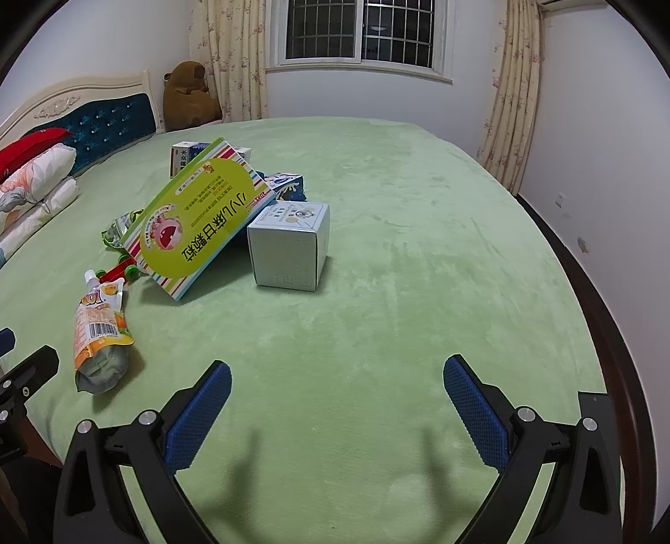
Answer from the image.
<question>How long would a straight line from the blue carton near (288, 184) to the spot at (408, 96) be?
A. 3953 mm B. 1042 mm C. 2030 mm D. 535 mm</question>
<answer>C</answer>
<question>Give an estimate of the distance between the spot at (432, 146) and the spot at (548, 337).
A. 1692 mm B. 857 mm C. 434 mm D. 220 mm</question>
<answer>B</answer>
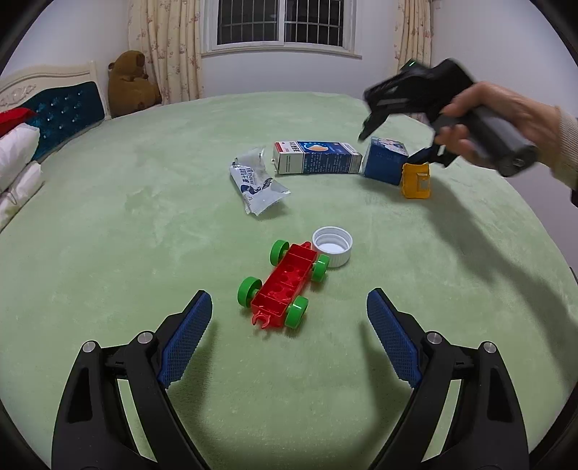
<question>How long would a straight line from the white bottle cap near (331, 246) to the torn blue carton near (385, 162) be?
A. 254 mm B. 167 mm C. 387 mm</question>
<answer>B</answer>
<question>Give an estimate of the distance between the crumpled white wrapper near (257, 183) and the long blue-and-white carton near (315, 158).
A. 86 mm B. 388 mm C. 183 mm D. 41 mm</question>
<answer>A</answer>
